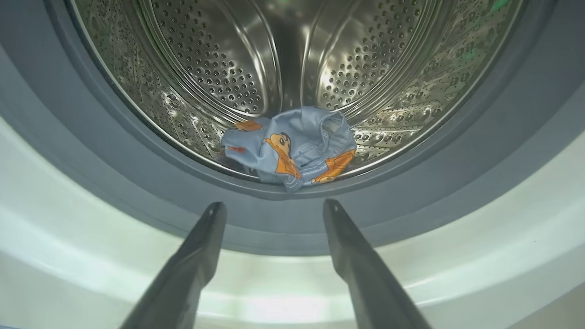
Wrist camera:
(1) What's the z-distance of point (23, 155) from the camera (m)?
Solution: I'd estimate 0.118 m.
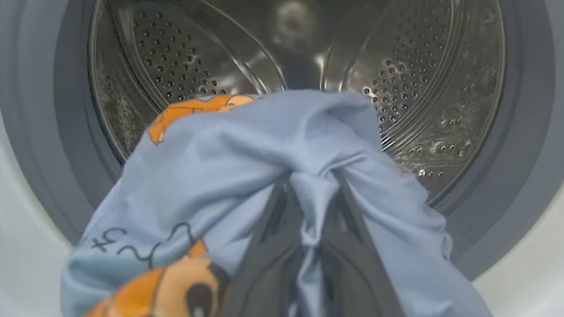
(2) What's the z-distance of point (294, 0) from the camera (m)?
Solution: I'd estimate 0.455 m.
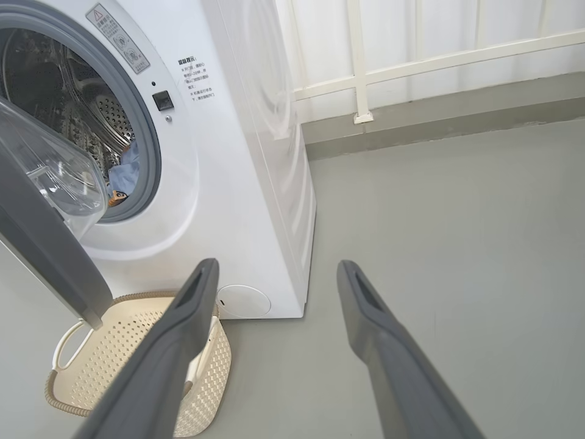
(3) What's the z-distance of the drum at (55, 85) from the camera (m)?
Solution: I'd estimate 0.531 m.
